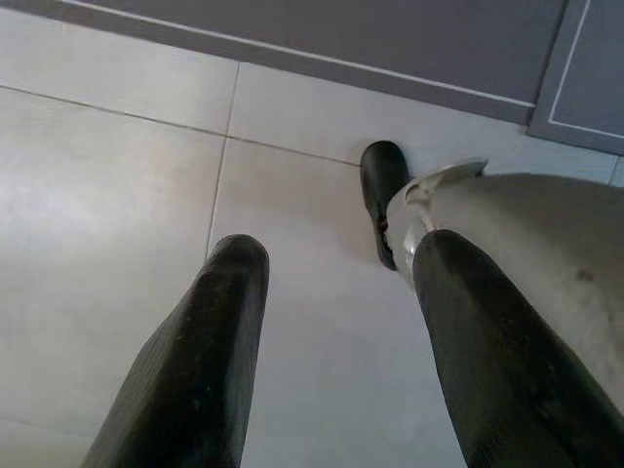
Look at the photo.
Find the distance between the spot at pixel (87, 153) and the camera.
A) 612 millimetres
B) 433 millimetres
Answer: A
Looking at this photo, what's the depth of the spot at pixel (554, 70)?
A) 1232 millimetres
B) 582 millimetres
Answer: B
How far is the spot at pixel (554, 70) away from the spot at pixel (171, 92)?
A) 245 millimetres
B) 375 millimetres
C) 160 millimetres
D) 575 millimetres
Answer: D
